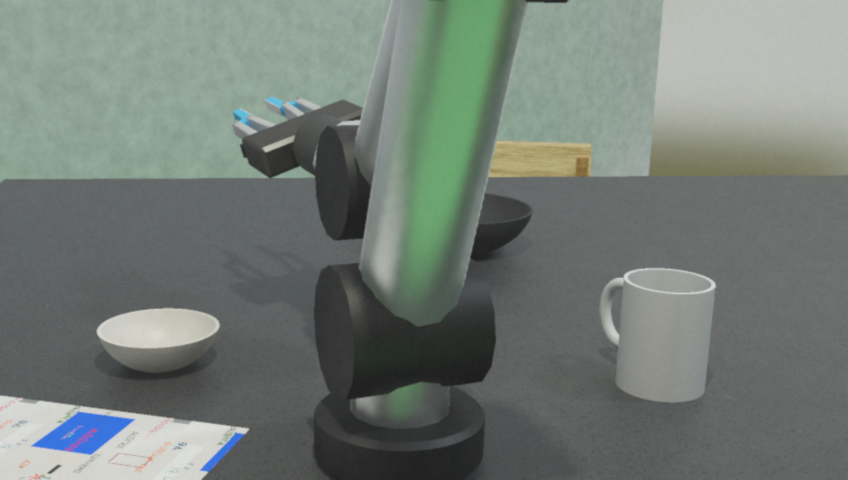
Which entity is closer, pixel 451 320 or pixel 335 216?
pixel 451 320

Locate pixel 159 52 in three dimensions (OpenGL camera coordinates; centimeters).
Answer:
(-97.0, 68.8, -373.2)

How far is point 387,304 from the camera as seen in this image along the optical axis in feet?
2.09

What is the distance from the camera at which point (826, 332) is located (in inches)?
38.97

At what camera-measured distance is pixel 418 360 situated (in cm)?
64.8

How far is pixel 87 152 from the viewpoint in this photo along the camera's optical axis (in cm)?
361.9

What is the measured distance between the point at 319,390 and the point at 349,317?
0.20 meters

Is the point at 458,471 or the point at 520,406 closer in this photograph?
the point at 458,471

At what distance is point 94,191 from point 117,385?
77.8cm

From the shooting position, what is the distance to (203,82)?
3.88 meters

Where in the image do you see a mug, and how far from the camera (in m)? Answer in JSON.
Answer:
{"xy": [661, 332], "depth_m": 0.799}

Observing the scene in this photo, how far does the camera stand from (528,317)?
1.01 metres

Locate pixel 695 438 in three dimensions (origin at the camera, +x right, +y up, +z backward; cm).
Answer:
(20.0, -14.6, -74.8)

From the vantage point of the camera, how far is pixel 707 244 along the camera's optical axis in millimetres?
1317

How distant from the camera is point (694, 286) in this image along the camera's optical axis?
847mm

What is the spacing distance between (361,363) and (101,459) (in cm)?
20.1

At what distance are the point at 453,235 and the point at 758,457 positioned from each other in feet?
0.95

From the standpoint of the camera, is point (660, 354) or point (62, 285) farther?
point (62, 285)
